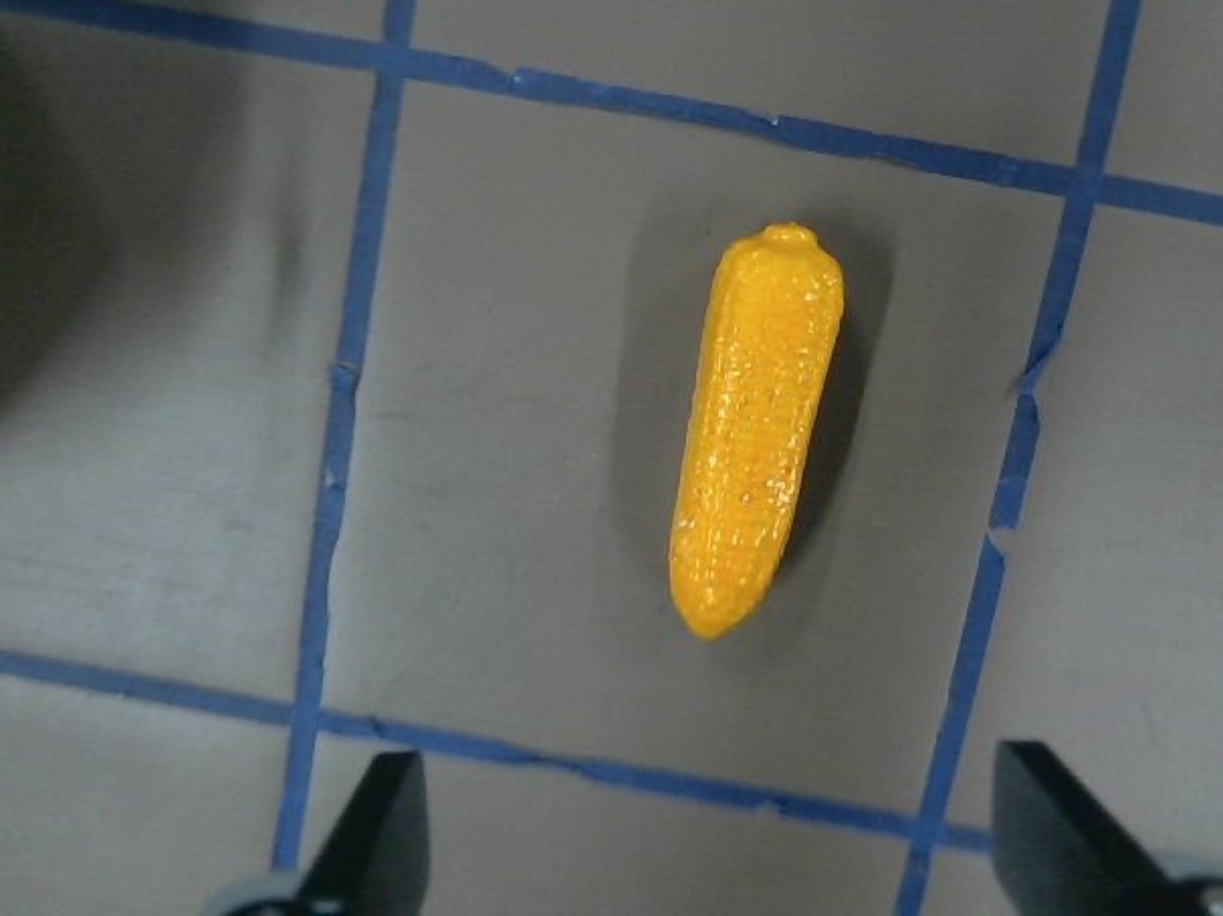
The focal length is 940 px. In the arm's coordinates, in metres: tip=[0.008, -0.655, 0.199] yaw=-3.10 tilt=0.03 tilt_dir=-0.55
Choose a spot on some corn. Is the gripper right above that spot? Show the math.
Corn: pixel (775, 311)
Going straight down, the gripper lands at: (682, 566)
Gap right in the picture: about 0.029 m
Gap up in the picture: about 0.081 m
Picture right, in the arm's axes = (cos(yaw), sin(yaw)) = (cos(-3.10), sin(-3.10)) = (-0.999, -0.042)
Picture up, in the arm's axes = (-sin(yaw), cos(yaw)) = (0.042, -0.999)
Move = gap right * picture right + gap up * picture up = 0.029 * (-0.999, -0.042) + 0.081 * (0.042, -0.999) = (-0.026, -0.082) m
Goal = tip + move = (0.008, -0.655) + (-0.026, -0.082) = (-0.018, -0.737) m
Length of the move = sqrt((-0.026)^2 + (-0.082)^2) = 0.086 m
Lined up (within 0.02 m)? 0.086 >= 0.02, so no
